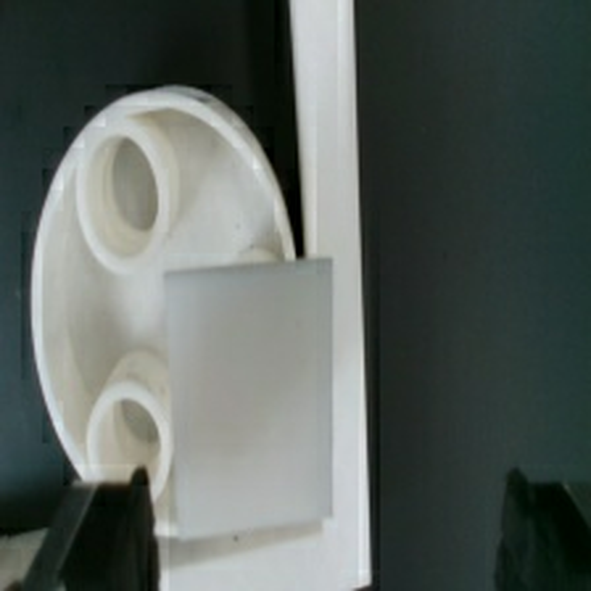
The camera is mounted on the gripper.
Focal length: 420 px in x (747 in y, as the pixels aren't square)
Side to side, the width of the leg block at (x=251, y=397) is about 34 mm.
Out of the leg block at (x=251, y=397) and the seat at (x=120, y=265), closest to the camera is the leg block.
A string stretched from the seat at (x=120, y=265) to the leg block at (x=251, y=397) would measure 87 mm.
